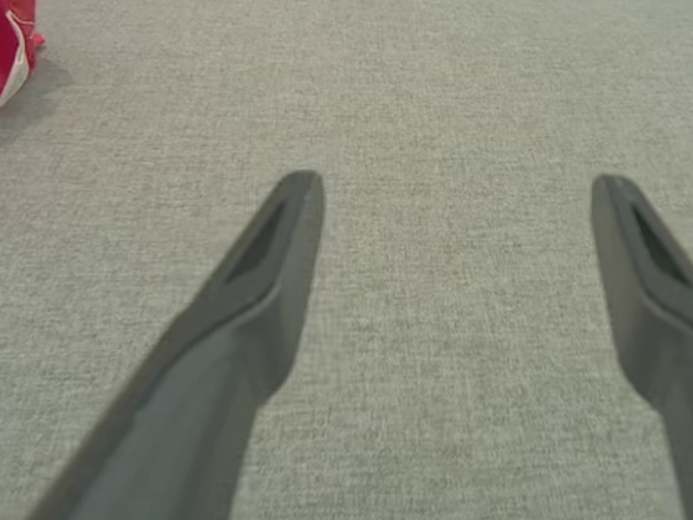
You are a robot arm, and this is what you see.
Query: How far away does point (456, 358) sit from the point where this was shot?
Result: 20.2 centimetres
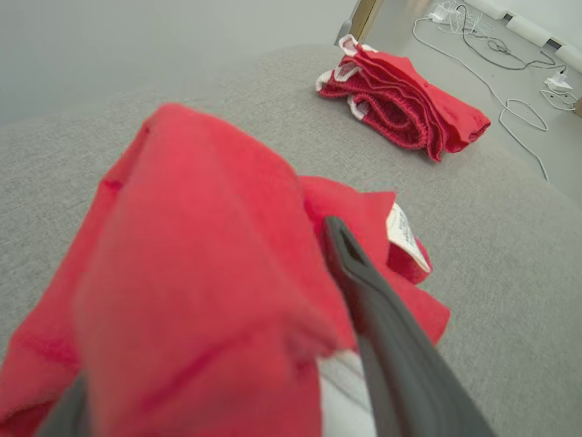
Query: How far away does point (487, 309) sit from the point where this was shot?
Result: 22.6 centimetres
